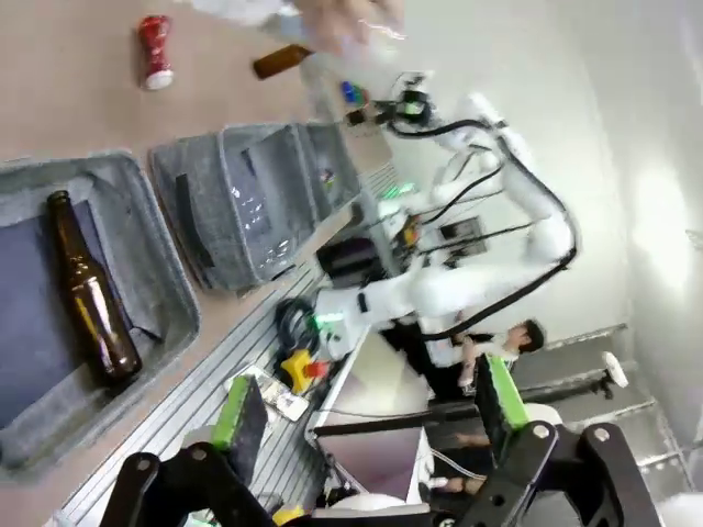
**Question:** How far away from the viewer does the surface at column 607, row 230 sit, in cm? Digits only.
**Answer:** 312.1

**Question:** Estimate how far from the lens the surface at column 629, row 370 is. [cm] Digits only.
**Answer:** 308.9

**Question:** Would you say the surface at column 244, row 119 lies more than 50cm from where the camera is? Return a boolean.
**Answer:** true

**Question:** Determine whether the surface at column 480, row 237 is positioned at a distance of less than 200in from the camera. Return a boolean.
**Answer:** true

